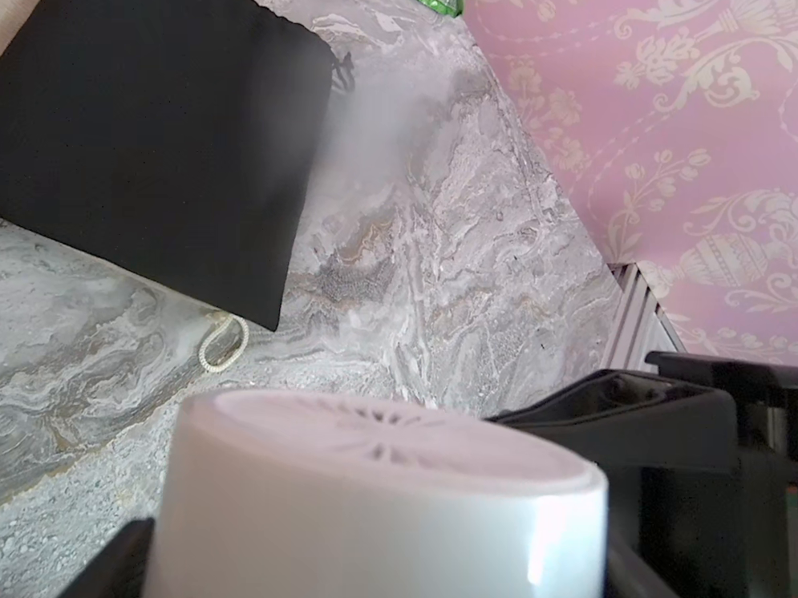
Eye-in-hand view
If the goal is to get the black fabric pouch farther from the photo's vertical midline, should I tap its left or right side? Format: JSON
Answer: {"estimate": "right"}
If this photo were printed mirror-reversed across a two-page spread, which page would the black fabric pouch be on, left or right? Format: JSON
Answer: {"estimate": "right"}
